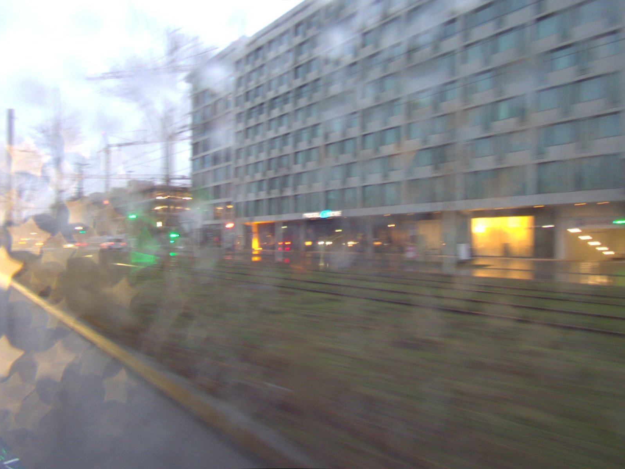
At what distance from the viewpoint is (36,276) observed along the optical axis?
1352 cm

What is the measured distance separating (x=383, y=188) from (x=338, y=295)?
3484 cm

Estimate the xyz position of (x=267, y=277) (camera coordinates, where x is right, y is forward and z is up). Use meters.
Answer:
(-1.54, 13.25, -1.43)

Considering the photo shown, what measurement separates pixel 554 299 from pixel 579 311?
1603 mm

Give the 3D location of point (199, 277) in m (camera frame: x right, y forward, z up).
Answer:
(-3.91, 13.27, -1.44)

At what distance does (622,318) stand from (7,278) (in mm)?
17371

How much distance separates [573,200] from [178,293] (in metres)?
30.7

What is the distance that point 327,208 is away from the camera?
48424 mm

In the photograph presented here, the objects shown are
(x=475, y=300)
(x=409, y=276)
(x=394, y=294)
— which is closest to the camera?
(x=475, y=300)

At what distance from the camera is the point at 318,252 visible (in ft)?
170

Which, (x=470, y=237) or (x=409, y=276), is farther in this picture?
(x=470, y=237)

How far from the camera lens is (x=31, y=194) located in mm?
21875

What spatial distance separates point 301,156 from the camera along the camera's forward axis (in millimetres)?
51334

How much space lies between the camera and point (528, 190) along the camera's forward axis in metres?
32.3

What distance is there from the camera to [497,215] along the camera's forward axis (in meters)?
36.1

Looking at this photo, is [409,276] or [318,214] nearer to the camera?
[409,276]

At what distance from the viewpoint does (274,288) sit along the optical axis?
9809 mm

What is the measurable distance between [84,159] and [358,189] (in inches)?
1278

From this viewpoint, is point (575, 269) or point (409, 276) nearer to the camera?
point (409, 276)

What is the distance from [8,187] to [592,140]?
41.0 meters

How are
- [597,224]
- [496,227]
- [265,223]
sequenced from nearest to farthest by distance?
[597,224]
[265,223]
[496,227]

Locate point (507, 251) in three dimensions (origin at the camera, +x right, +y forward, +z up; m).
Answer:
(16.81, 34.88, -1.40)

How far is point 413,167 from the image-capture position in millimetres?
39524
